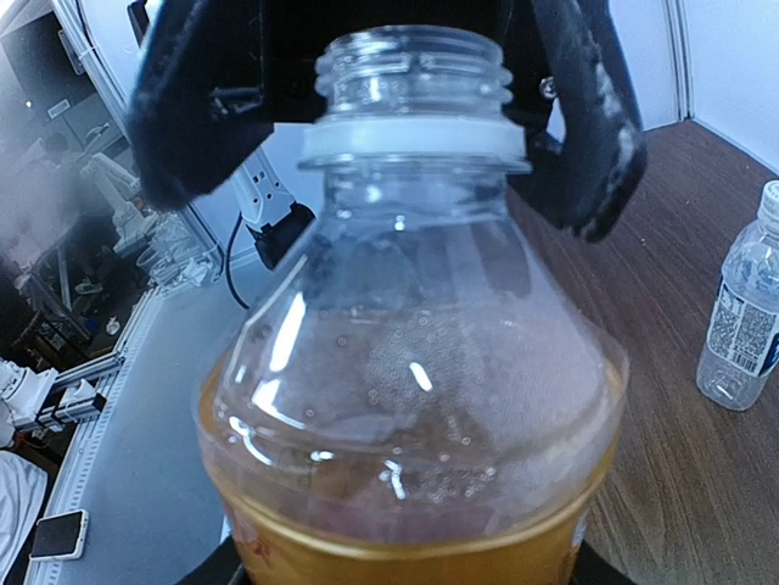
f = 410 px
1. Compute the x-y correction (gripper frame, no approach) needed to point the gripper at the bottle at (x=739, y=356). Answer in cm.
right by 25.0, down by 4.9
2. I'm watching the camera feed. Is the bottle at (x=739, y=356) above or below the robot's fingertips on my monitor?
above
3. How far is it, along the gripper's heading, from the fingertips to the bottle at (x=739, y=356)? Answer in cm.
12.7
